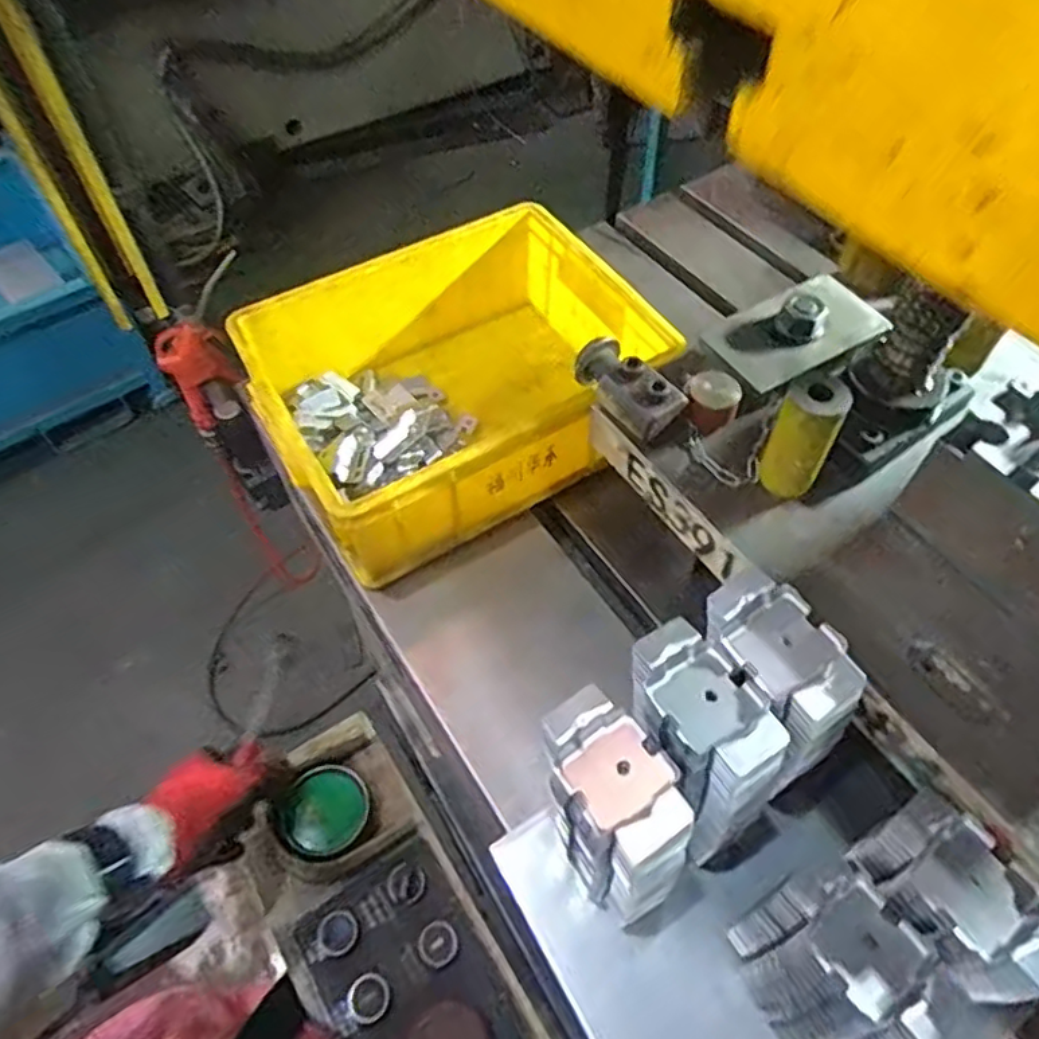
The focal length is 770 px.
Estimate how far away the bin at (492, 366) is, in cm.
72.9
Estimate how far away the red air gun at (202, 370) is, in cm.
80.0
